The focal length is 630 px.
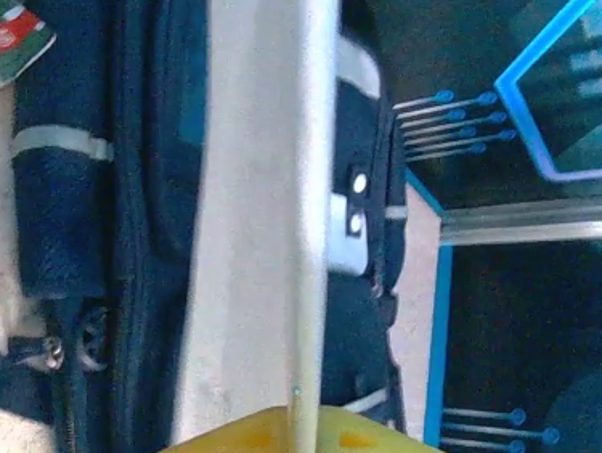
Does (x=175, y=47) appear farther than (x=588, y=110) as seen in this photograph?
No

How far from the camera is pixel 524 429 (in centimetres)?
76.5

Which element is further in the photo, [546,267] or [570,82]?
[546,267]

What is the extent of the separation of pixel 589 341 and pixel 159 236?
0.621m

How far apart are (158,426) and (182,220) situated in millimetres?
108

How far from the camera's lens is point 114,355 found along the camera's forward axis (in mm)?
313

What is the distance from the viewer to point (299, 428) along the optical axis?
0.076 metres

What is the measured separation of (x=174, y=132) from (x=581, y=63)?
1.334 feet

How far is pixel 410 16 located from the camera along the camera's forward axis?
541 millimetres

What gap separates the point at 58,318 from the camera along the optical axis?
11.84 inches

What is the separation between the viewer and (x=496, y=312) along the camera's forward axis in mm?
839

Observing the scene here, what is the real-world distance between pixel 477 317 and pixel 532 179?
0.202m

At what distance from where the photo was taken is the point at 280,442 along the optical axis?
0.079m

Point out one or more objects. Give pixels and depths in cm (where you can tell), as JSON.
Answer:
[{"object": "notebook", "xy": [259, 183]}, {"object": "student bag", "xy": [95, 150], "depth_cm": 31.5}]

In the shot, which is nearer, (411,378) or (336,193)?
(336,193)

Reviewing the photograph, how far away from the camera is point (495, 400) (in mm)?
797

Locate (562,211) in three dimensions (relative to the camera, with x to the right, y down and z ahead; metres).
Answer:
(0.340, -0.020, 0.813)

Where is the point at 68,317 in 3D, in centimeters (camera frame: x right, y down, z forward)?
(-11.3, 4.4, 30.2)
